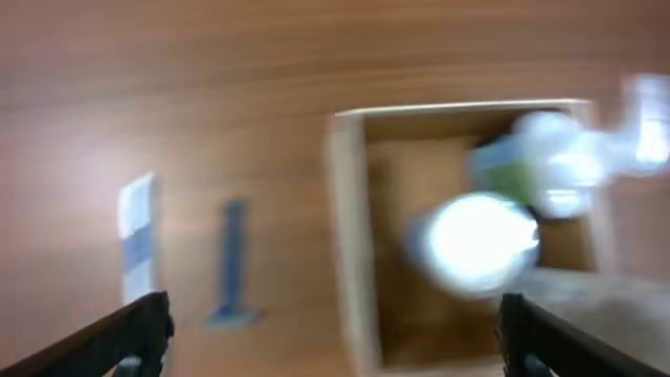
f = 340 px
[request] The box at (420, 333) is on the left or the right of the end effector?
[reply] Right.
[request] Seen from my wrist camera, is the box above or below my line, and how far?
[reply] Down by 0.199 metres.
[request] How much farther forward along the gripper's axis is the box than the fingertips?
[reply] About 0.164 metres.
